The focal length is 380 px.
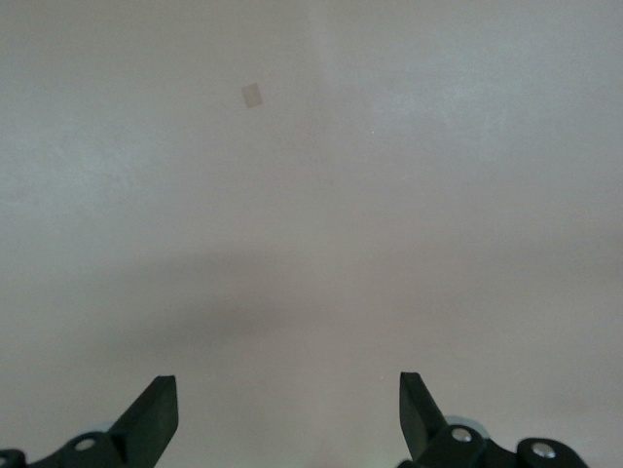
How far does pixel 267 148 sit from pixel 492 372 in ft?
1.614

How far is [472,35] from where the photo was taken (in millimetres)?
505

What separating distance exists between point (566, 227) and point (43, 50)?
78.7 centimetres

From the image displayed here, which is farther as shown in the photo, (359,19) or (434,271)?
(434,271)

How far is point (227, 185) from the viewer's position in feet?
1.807

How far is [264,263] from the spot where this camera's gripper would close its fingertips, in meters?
0.413

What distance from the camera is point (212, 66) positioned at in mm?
520

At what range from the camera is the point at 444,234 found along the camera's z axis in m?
0.556

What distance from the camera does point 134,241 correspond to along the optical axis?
569 millimetres

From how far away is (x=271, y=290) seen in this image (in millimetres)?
579

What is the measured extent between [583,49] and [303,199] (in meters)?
0.430

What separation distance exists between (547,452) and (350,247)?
47.2cm

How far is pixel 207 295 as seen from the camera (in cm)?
58.3

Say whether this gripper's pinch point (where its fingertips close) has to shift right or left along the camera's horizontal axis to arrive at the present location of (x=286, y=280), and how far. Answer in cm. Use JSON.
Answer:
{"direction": "left", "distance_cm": 3.2}

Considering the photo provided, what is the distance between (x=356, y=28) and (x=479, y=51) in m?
0.170

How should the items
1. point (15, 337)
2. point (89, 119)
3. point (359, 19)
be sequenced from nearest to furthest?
point (359, 19), point (89, 119), point (15, 337)

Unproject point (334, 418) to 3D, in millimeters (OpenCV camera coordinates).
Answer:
(33, 297, 618)

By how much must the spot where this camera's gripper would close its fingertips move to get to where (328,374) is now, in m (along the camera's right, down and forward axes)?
(0.033, 0.156, 0.439)

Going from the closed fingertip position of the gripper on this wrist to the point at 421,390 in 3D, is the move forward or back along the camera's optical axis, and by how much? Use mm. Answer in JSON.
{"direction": "back", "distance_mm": 33}

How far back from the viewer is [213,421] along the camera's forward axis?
0.624 meters

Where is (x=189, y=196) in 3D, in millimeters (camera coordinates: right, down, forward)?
(-184, -61, 555)

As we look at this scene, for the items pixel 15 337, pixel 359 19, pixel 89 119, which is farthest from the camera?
pixel 15 337

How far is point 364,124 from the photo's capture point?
0.530 m

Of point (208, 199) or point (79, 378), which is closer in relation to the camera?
point (208, 199)

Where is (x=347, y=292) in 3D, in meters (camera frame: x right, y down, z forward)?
(0.050, 0.082, 0.577)

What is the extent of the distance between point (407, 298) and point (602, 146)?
0.348 m
